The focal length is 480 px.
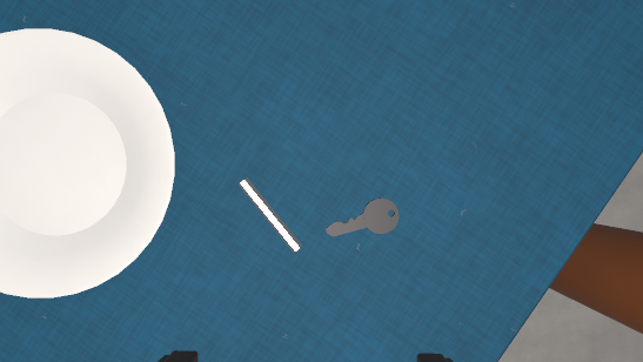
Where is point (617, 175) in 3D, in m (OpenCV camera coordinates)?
(0.178, -0.003, 0.291)

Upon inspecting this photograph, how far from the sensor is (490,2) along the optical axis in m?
0.288

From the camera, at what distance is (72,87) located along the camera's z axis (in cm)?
27.9

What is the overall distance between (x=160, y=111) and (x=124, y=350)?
146 millimetres

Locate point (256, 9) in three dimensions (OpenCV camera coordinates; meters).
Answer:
(-0.039, -0.102, 0.286)

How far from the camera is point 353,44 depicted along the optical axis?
287 mm

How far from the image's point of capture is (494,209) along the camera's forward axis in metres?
0.291

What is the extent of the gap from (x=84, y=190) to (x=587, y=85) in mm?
306

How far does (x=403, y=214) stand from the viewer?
290 millimetres

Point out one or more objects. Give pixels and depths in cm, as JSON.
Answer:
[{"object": "plate", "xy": [49, 163], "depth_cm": 28.2}, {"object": "key", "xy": [369, 219], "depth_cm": 28.6}]

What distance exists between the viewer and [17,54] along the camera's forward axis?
0.269 meters

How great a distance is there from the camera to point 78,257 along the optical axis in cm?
27.5

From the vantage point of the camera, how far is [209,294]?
11.37 inches

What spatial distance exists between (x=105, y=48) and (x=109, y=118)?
0.040 meters

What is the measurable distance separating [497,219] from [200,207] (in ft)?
0.587
